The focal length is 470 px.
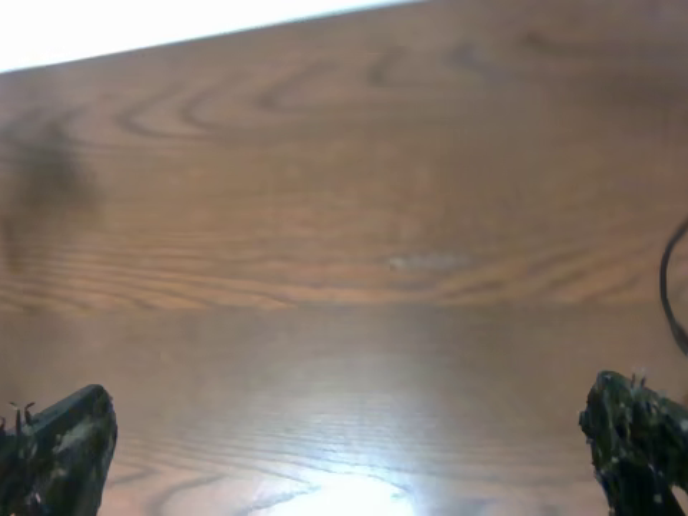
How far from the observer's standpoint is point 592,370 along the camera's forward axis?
42.8cm

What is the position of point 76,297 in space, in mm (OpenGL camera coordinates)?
(-339, -50, -582)

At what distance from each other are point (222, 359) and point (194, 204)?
18.9 cm

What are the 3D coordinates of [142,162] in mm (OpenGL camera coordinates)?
(-258, 122, -590)

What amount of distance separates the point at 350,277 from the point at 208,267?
171 mm

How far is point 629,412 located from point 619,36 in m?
0.52

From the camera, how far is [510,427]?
437mm

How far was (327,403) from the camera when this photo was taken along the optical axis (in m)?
0.48

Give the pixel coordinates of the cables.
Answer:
(681, 337)

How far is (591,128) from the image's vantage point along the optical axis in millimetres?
463

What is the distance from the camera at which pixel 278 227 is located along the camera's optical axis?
529mm

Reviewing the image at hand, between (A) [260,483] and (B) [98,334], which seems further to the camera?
(B) [98,334]

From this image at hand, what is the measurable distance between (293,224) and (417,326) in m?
0.18

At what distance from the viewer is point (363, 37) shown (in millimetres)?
541

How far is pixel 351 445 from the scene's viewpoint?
0.47m

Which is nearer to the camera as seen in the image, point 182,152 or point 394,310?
point 394,310

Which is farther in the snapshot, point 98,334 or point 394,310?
point 98,334

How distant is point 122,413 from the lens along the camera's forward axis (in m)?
0.54
